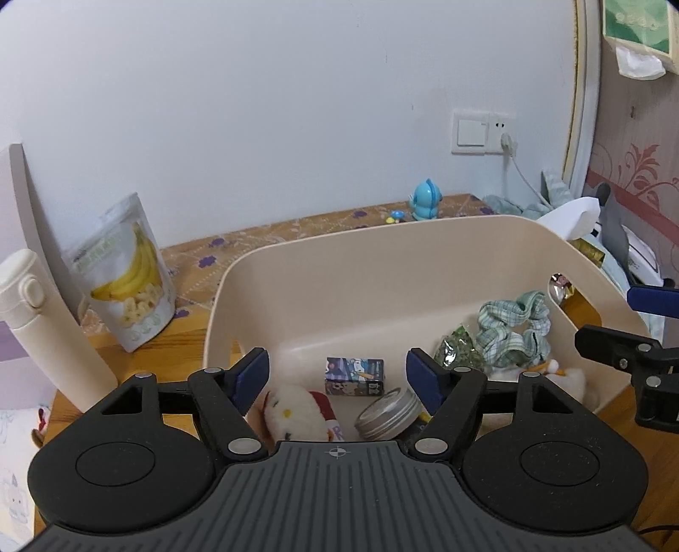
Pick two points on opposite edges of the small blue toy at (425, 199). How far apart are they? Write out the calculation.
Physical size: about 4.5 cm
Endpoints: (411, 196), (438, 203)
Size in pixels = sqrt((438 - 411)^2 + (203 - 196)^2) = 28 px
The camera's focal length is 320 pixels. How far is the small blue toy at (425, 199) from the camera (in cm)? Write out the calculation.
Depth = focal length * physical size / size in pixels = 320 * 4.5 / 28 = 51.4 cm
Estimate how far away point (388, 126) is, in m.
0.498
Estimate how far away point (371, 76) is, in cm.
43.9
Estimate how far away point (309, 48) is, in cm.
38.8
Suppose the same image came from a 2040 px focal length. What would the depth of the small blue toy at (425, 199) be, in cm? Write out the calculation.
Depth = focal length * physical size / size in pixels = 2040 * 4.5 / 28 = 327.9 cm
